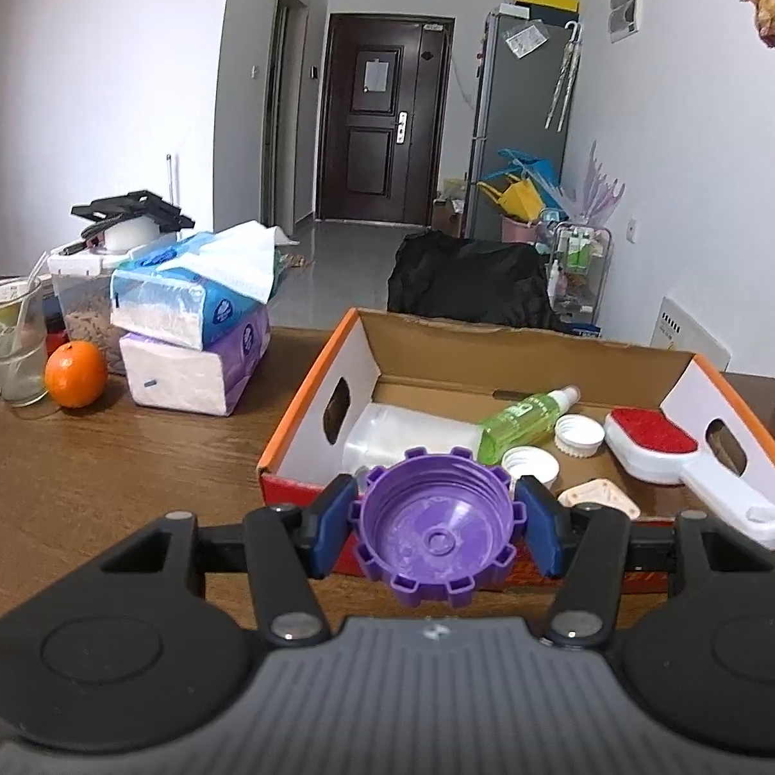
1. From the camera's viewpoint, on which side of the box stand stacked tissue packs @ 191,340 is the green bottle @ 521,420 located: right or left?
right
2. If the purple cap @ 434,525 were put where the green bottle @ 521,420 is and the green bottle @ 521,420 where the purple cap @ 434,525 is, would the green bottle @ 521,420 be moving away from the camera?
no
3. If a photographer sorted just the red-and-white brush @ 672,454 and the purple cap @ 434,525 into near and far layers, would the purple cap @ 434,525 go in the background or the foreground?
the foreground
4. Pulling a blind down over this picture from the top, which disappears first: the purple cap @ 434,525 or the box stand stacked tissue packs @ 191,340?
the box stand stacked tissue packs
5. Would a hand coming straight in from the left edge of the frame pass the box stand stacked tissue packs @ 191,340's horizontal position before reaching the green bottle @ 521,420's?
yes
